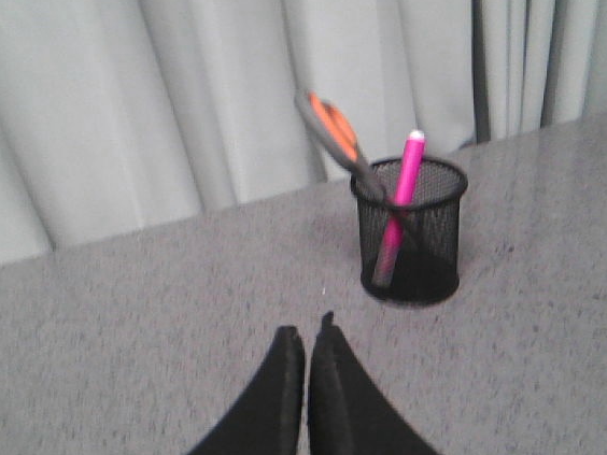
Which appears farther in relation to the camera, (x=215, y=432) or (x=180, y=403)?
(x=180, y=403)

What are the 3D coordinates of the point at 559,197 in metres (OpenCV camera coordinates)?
(0.261, -0.031, 0.543)

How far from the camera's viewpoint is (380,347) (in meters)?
0.386

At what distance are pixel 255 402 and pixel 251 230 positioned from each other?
47.6 cm

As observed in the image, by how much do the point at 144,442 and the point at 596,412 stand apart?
0.276 meters

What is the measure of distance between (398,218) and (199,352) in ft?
0.589

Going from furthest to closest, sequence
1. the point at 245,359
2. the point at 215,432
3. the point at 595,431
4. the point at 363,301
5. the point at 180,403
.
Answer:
the point at 363,301, the point at 245,359, the point at 180,403, the point at 595,431, the point at 215,432

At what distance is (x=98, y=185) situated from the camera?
21.94 inches

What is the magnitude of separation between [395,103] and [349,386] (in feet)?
1.839

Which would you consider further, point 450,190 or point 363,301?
point 363,301

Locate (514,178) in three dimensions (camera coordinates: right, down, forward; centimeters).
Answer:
(23.5, -5.5, 59.0)

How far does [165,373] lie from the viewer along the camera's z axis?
0.389 metres

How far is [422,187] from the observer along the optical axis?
0.426 m

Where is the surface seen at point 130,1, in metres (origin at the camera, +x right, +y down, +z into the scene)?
(-0.154, -0.201, 0.472)

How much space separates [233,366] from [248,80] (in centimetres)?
29.5

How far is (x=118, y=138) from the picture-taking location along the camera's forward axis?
51.6 cm

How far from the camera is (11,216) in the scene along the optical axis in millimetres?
529

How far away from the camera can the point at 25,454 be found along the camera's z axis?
34.2cm

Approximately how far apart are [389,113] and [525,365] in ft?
1.120

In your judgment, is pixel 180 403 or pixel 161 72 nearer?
pixel 180 403

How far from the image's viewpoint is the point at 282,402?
81mm

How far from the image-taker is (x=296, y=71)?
589 millimetres

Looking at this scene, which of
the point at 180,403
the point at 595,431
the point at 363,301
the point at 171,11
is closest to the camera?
the point at 595,431
